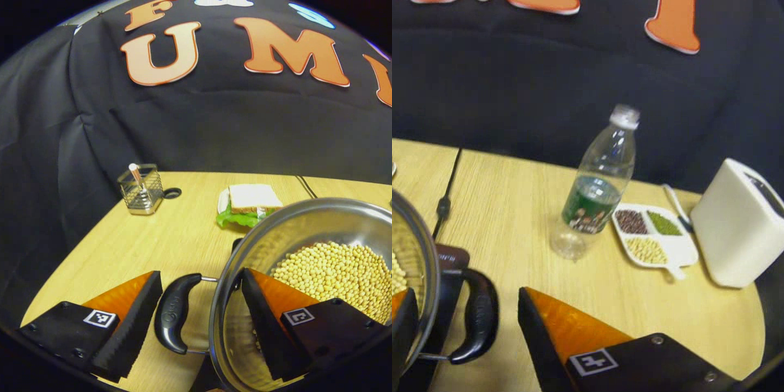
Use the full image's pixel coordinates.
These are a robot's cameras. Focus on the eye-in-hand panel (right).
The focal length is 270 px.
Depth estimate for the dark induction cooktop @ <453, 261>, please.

0.248 metres

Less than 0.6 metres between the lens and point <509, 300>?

Yes

